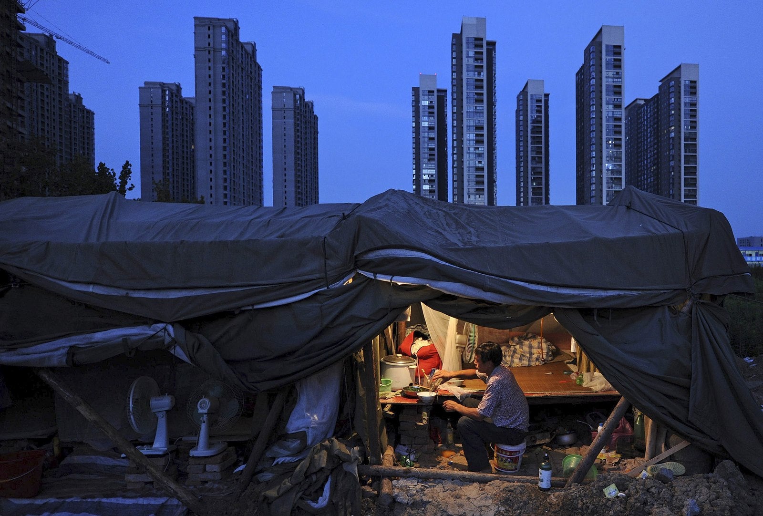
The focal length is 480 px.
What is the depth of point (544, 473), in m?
4.83
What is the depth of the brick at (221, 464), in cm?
509.4
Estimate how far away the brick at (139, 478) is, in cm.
517.6
